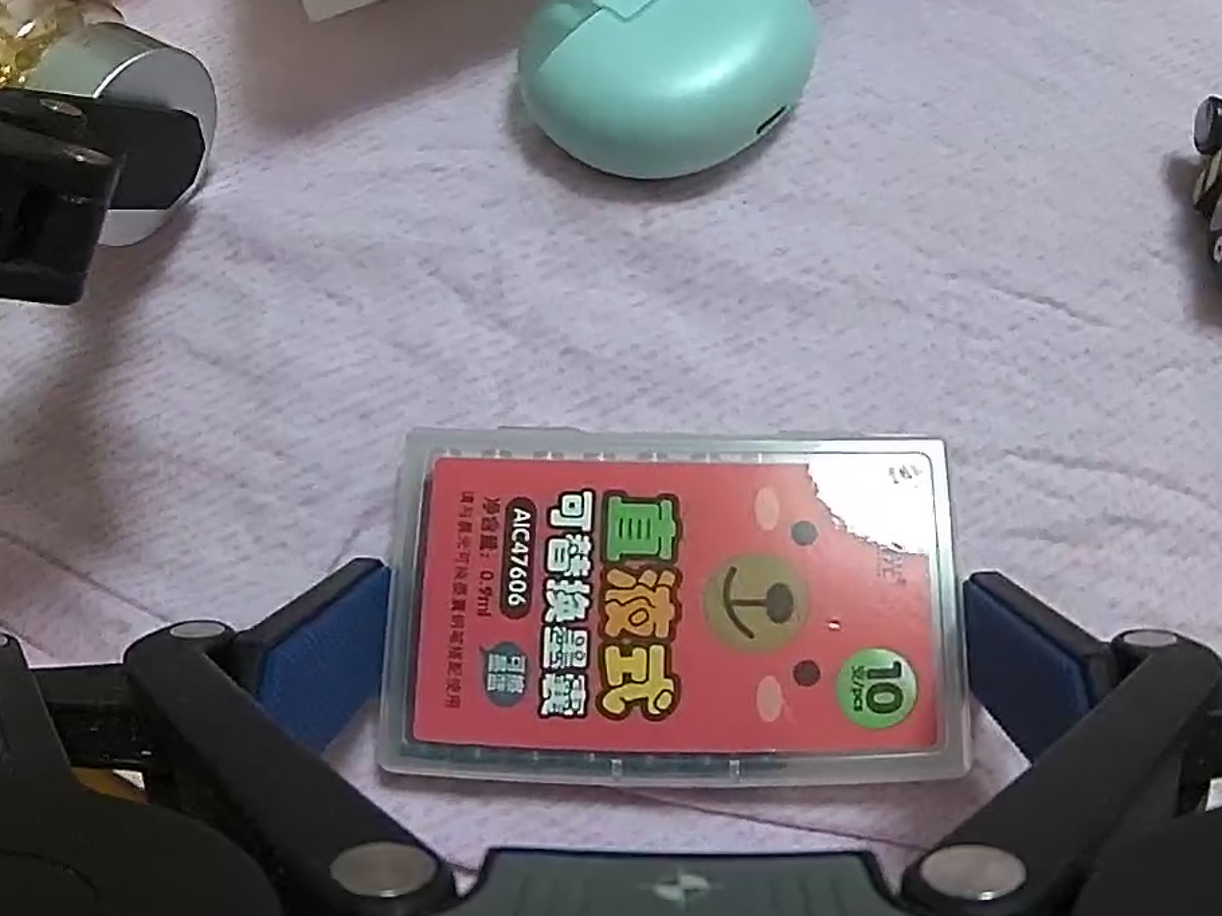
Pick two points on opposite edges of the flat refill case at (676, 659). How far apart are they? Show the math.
Physical size ≈ 4.8 cm
Edges: (674, 784), (681, 440)
Apparent size = √((681 - 674)² + (784 - 440)²) = 344 px
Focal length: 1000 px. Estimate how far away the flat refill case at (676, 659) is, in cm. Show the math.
Depth = focal length × physical size / apparent size = 1000 × 4.8 / 344 = 14.0 cm
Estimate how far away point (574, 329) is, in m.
0.18
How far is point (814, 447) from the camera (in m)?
0.14
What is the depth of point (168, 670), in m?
0.08
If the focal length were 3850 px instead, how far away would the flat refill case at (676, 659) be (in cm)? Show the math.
Depth = focal length × physical size / apparent size = 3850 × 4.8 / 344 = 53.7 cm
